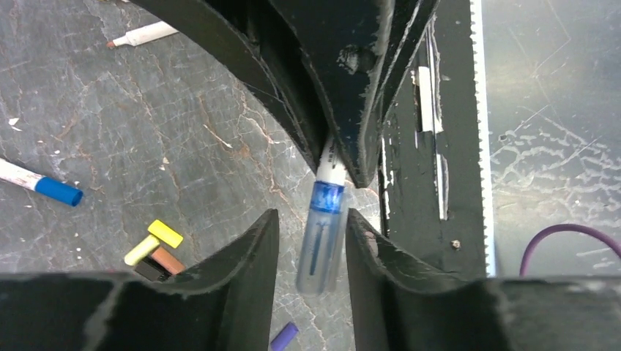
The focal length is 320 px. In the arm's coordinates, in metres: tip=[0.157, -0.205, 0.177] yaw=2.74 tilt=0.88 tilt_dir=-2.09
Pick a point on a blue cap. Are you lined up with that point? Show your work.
Blue cap: at (63, 193)
Spot straight below the gripper: (311, 216)
Offset right in the picture ≈ -0.197 m
Offset up in the picture ≈ 0.006 m
Picture right, in the arm's axes = (cos(yaw), sin(yaw)) = (cos(2.74), sin(2.74)) = (-0.920, 0.391)
Picture up, in the arm's axes = (-sin(yaw), cos(yaw)) = (-0.391, -0.920)
Move = offset right * picture right + offset up * picture up = -0.197 * (-0.920, 0.391) + 0.006 * (-0.391, -0.920) = (0.179, -0.083) m
Goal = tip + move = (0.157, -0.205) + (0.179, -0.083) = (0.336, -0.288) m
Distance to move = sqrt(0.179^2 + (-0.083)^2) = 0.197 m
Lined up (within 0.02 m)? 0.197 >= 0.02, so no
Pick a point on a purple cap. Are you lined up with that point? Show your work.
Purple cap: at (290, 330)
Spot straight below the gripper: (311, 216)
Offset right in the picture ≈ -0.001 m
Offset up in the picture ≈ -0.138 m
Picture right, in the arm's axes = (cos(yaw), sin(yaw)) = (cos(2.74), sin(2.74)) = (-0.920, 0.391)
Picture up, in the arm's axes = (-sin(yaw), cos(yaw)) = (-0.391, -0.920)
Move = offset right * picture right + offset up * picture up = -0.001 * (-0.920, 0.391) + (-0.138) * (-0.391, -0.920) = (0.055, 0.127) m
Goal = tip + move = (0.157, -0.205) + (0.055, 0.127) = (0.212, -0.078) m
Distance to move = sqrt(0.055^2 + 0.127^2) = 0.138 m
Lined up (within 0.02 m)? 0.138 >= 0.02, so no
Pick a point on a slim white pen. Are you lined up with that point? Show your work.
Slim white pen: at (156, 31)
Spot straight below the gripper: (311, 216)
Offset right in the picture ≈ -0.122 m
Offset up in the picture ≈ 0.155 m
Picture right, in the arm's axes = (cos(yaw), sin(yaw)) = (cos(2.74), sin(2.74)) = (-0.920, 0.391)
Picture up, in the arm's axes = (-sin(yaw), cos(yaw)) = (-0.391, -0.920)
Move = offset right * picture right + offset up * picture up = -0.122 * (-0.920, 0.391) + 0.155 * (-0.391, -0.920) = (0.052, -0.190) m
Goal = tip + move = (0.157, -0.205) + (0.052, -0.190) = (0.209, -0.395) m
Distance to move = sqrt(0.052^2 + (-0.190)^2) = 0.197 m
Lined up (within 0.02 m)? 0.197 >= 0.02, so no
